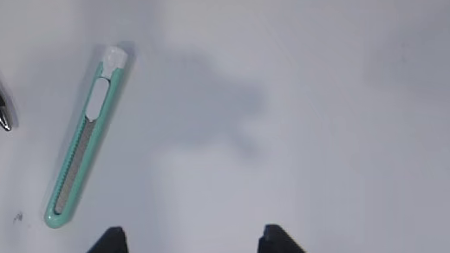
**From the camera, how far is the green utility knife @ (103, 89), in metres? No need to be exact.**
0.28

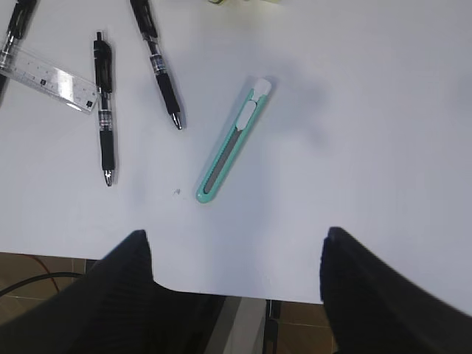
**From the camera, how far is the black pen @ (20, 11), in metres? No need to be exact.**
0.36

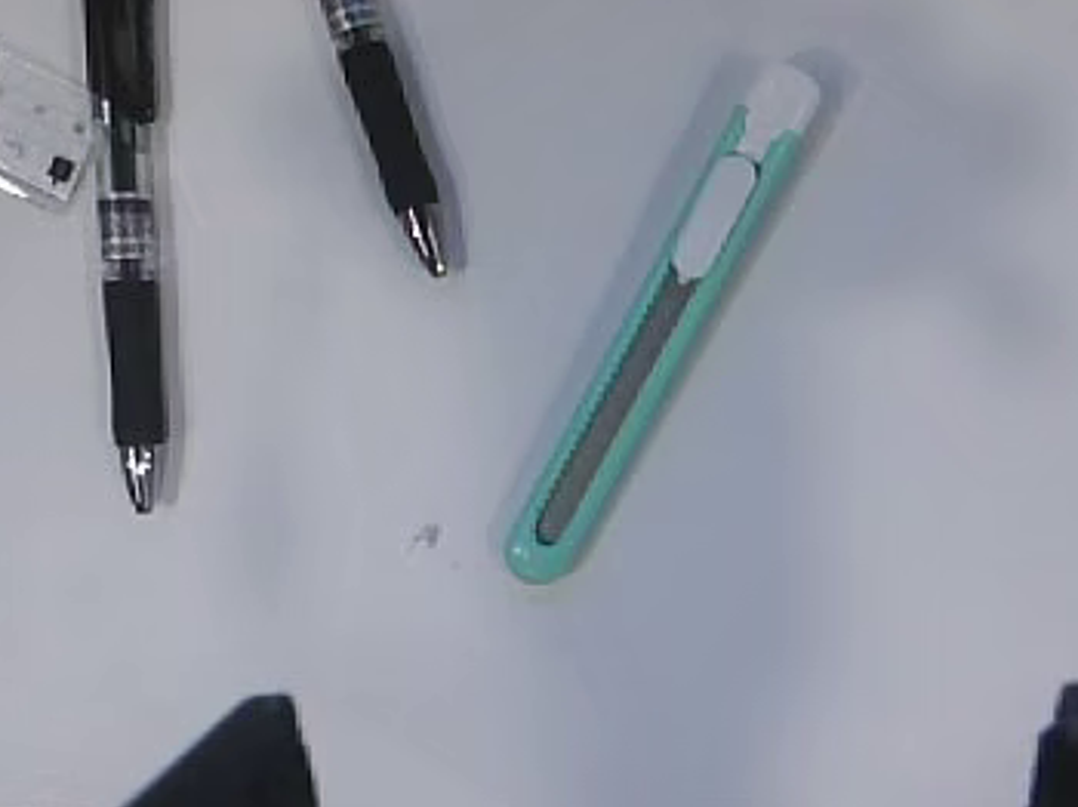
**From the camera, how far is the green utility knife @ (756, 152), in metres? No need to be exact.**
0.33

